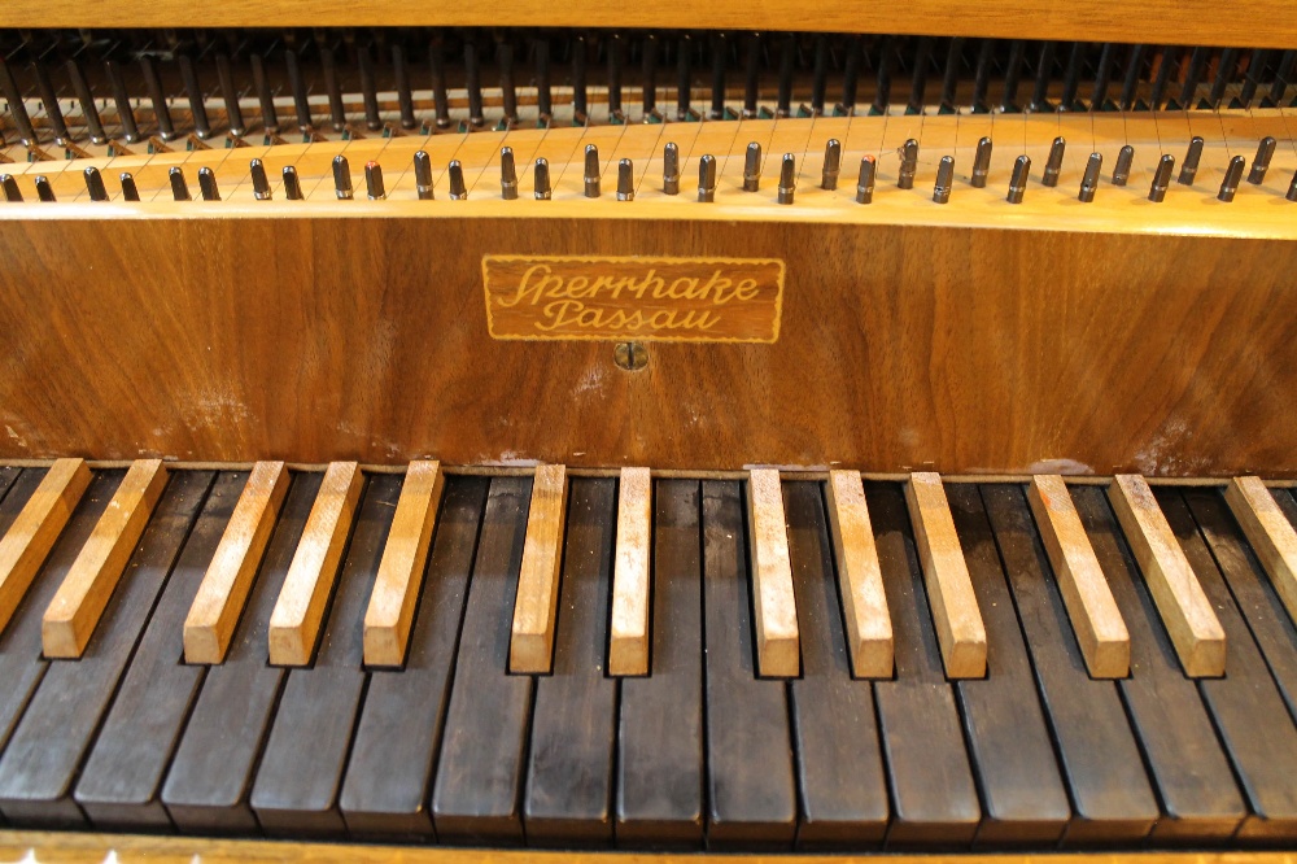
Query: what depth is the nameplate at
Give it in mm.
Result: 481 mm
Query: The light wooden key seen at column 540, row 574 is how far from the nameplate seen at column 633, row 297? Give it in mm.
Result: 90 mm
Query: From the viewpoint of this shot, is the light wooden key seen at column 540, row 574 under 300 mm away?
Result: no
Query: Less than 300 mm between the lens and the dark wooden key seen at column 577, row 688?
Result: no
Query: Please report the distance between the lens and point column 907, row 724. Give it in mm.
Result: 448 mm
